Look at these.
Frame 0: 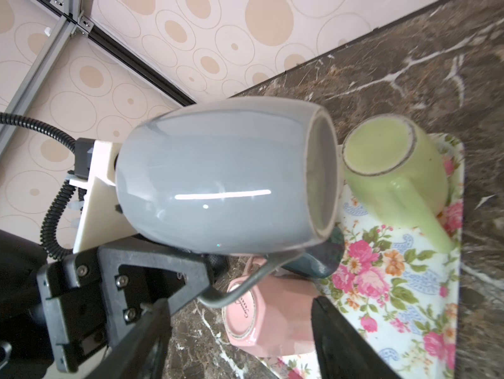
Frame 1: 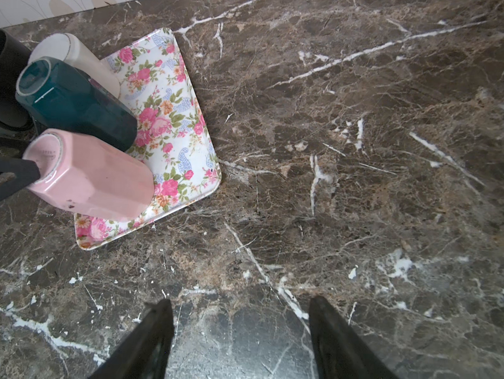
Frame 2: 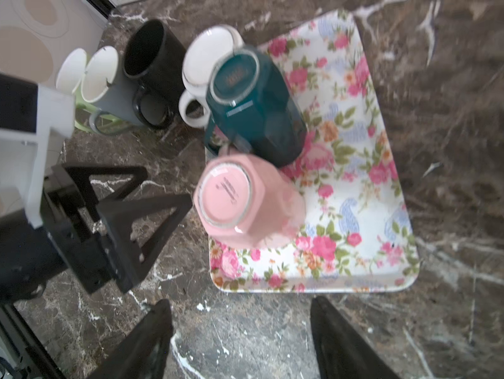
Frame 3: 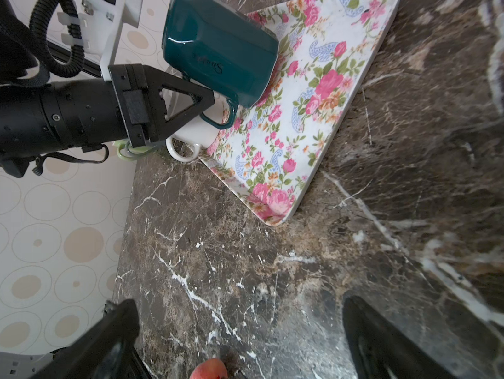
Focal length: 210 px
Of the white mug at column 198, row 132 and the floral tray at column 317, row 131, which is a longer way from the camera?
the white mug
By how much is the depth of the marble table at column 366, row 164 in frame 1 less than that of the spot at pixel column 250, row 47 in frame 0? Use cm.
25.7 centimetres
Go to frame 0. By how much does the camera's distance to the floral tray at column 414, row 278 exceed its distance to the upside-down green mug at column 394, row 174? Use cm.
4.9 centimetres
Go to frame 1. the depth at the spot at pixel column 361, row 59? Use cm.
29.1 centimetres
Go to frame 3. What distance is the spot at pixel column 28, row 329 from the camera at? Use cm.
55.8 centimetres
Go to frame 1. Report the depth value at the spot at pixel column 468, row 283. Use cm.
21.1 centimetres
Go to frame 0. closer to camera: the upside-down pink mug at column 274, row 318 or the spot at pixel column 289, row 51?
the upside-down pink mug at column 274, row 318
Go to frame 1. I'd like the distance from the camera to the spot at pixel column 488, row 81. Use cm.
25.7 centimetres
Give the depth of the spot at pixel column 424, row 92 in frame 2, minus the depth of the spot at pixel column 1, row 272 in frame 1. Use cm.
-7.2 centimetres
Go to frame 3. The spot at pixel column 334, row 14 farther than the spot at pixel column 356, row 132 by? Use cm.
3.4 centimetres
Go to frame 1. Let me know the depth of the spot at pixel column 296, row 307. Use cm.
22.7 centimetres
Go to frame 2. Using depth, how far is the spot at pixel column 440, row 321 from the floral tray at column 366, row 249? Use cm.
7.4 centimetres
